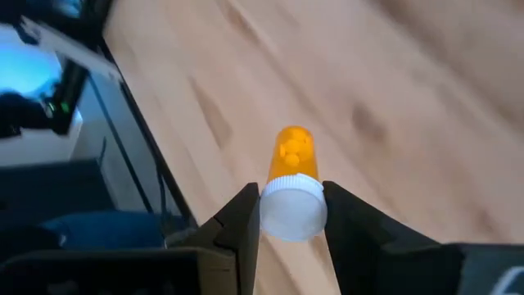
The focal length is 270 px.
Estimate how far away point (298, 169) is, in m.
0.108
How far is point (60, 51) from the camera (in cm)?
43.1
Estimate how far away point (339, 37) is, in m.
0.223
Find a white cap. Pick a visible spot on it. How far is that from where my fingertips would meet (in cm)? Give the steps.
Where the fingertips would meet: at (292, 192), depth ≈ 10.9 cm
White cap: at (293, 208), depth ≈ 9.5 cm
Forward = object depth − fingertip depth = 9.5 − 10.9 = -1.4 cm
Right of the fingertips ≈ -0.1 cm
Down from the fingertips ≈ 0.3 cm
Distance = √(forward² + right² + down²) = √((-1.4)² + (-0.1)² + 0.3²) = 1.4 cm
